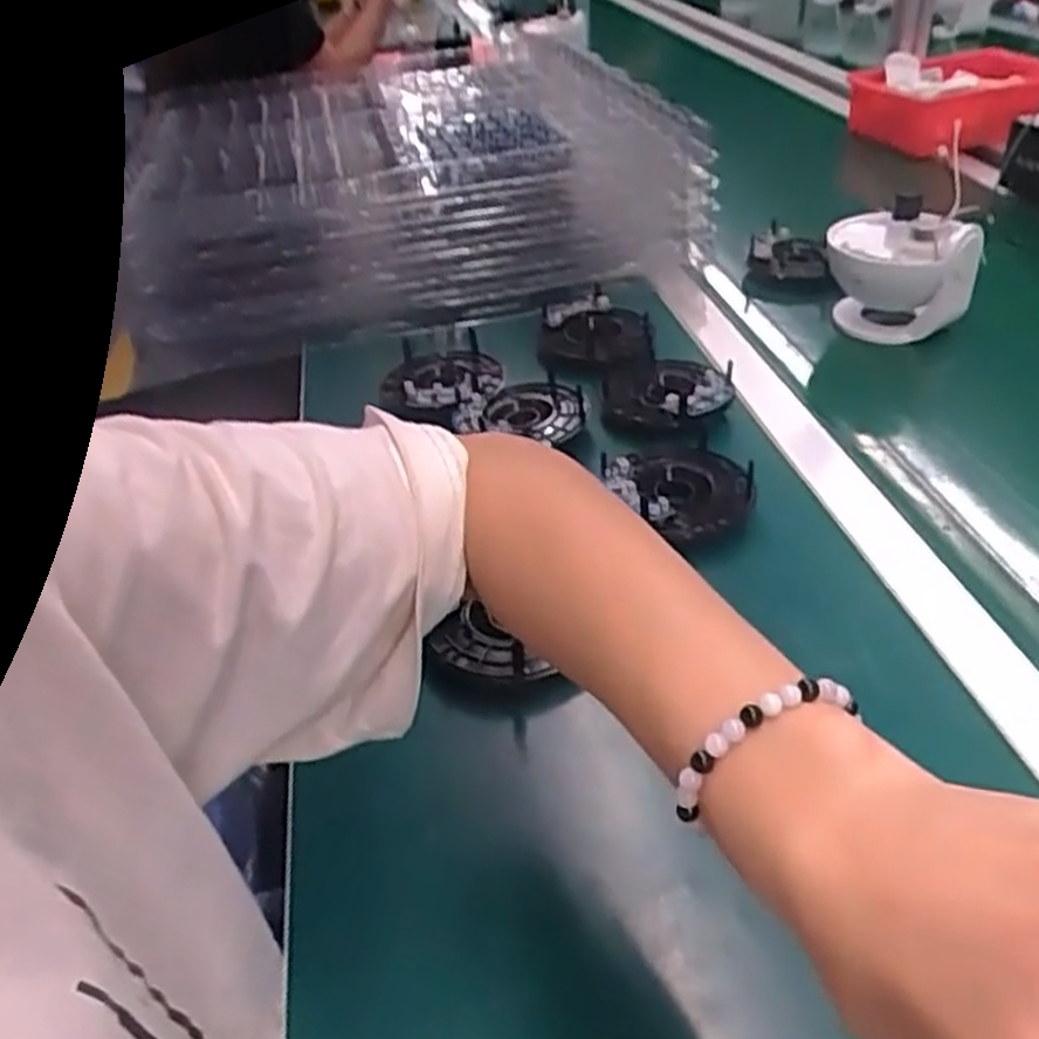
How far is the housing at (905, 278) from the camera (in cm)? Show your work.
Edge pixels: (827, 258), (983, 258)
Real size ≈ 13.2 cm
Size in the image = 983 - 827 = 156 px
Focal length ≈ 900 px
Distance from the camera = focal length * real size / size in the image = 900 * 13.2 / 156 = 76.2 cm
